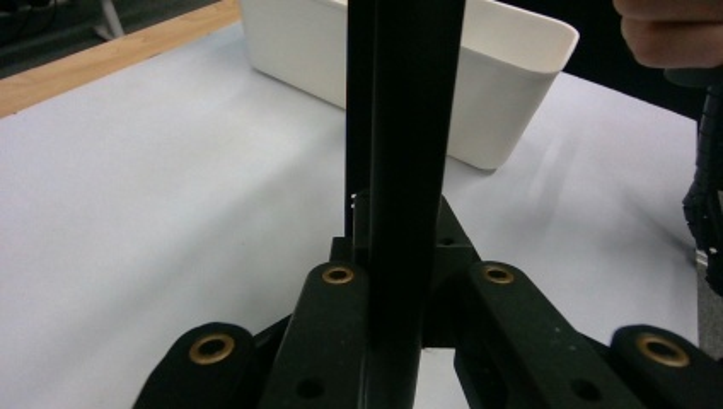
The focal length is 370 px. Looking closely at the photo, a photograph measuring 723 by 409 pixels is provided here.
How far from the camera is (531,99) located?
0.246 meters

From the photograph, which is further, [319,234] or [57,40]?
[57,40]

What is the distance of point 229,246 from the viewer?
234 mm

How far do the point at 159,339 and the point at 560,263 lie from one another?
250 mm

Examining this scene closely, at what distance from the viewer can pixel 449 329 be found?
0.273 ft

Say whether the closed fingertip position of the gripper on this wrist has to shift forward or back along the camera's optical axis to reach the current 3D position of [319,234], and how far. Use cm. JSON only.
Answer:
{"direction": "forward", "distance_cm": 13.4}

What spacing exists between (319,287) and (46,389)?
0.609 feet

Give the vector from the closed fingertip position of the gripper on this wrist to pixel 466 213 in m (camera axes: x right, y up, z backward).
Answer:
(0.067, 0.001, -0.159)

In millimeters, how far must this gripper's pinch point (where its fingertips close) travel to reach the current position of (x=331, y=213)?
150

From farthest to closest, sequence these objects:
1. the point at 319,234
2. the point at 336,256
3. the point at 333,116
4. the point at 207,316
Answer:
the point at 333,116 → the point at 319,234 → the point at 207,316 → the point at 336,256

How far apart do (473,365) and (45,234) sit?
0.875ft

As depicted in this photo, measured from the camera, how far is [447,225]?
0.322 feet

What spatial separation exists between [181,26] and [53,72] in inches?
6.00

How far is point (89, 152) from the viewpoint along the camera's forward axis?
0.276 metres

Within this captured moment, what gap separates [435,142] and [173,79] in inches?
14.26

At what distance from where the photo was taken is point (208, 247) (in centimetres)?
23.2

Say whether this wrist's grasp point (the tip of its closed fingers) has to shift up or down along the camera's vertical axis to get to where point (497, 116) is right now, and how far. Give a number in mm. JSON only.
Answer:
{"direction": "up", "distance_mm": 70}

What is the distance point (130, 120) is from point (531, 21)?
1.098 feet

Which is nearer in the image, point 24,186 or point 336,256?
point 336,256

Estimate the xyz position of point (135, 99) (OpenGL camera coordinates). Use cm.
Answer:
(-19.9, 9.3, -32.4)

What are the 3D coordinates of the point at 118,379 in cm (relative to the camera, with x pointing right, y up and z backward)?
(-11.8, -8.4, -17.8)

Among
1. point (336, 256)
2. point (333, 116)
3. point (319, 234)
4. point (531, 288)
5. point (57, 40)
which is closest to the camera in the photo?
point (531, 288)

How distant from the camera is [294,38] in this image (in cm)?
31.2

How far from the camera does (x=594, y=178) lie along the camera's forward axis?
313mm

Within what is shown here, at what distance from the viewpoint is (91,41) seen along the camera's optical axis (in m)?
1.543

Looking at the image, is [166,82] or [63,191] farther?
[166,82]

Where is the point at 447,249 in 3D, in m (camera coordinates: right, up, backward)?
(0.020, -0.010, -0.087)
